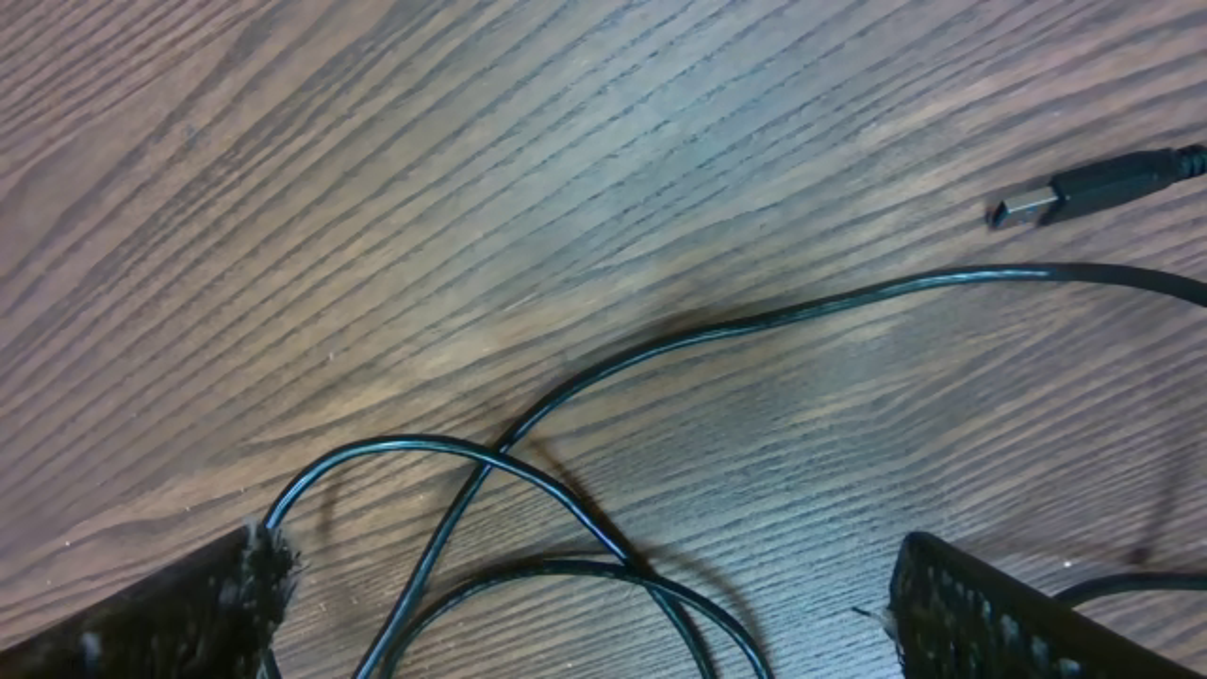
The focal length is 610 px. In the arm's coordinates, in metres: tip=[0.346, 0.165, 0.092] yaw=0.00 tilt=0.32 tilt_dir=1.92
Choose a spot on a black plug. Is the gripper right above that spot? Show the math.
Black plug: at (1104, 185)
Going straight down, the gripper lands at: (635, 406)
Gap right in the picture ≈ 0.125 m
Gap up in the picture ≈ 0.066 m
Picture right, in the arm's axes = (cos(yaw), sin(yaw)) = (cos(0.00), sin(0.00)) = (1.000, 0.000)
Picture up, in the arm's axes = (-sin(yaw), cos(yaw)) = (0.000, 1.000)
Move = gap right * picture right + gap up * picture up = 0.125 * (1.000, 0.000) + 0.066 * (0.000, 1.000) = (0.125, 0.066) m
Target = tip + move = (0.346, 0.165) + (0.125, 0.066) = (0.471, 0.231) m
Distance to move = sqrt(0.125^2 + 0.066^2) = 0.141 m
Lined up (within 0.02 m)? 0.141 >= 0.02, so no
